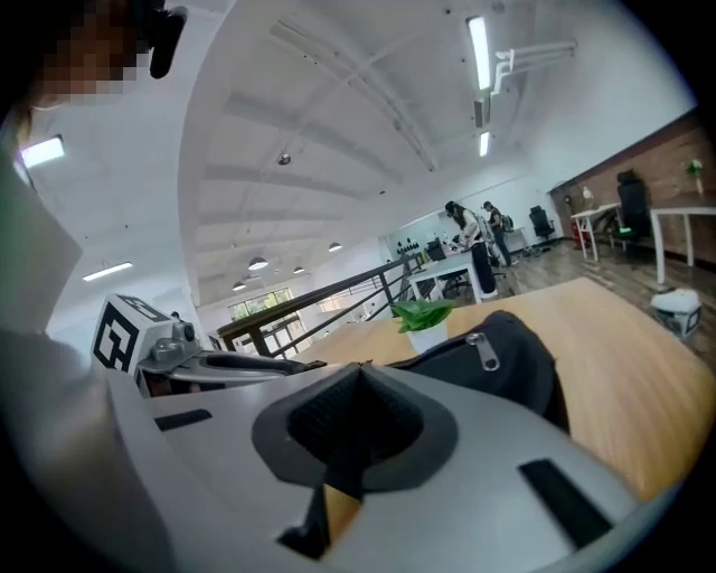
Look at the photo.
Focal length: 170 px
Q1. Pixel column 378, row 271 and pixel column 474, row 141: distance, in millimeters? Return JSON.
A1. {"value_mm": 5050}

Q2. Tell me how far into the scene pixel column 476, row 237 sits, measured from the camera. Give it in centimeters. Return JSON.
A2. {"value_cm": 213.0}

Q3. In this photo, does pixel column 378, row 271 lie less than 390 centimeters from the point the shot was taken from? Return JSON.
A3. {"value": true}

